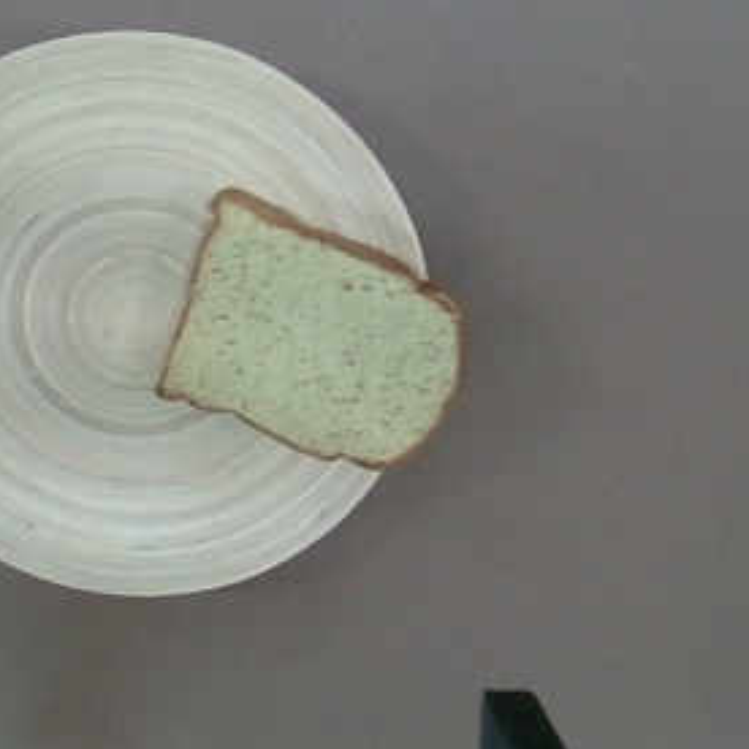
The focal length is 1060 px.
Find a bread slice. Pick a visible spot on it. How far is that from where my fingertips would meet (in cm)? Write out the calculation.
Where the fingertips would meet: pixel (175, 710), depth ≈ 16.4 cm
Bread slice: pixel (316, 335), depth ≈ 52.1 cm
Forward = object depth − fingertip depth = 52.1 − 16.4 = 35.7 cm
Right of the fingertips ≈ 4.7 cm
Down from the fingertips ≈ -5.1 cm
Total distance = √(forward² + right² + down²) = √(35.7² + 4.7² + (-5.1)²) = 36.4 cm
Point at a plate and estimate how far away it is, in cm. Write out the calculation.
Pixel: (31, 218)
Edges: (57, 583), (185, 39)
Span in pixels = √((185 − 57)² + (583 − 39)²) = 559 px
True span ≈ 30.1 cm
Depth = focal length × true span / span in pixels = 1060 × 30.1 / 559 = 57.1 cm
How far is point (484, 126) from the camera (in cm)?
53.7
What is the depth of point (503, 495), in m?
0.599
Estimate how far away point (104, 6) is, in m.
0.524
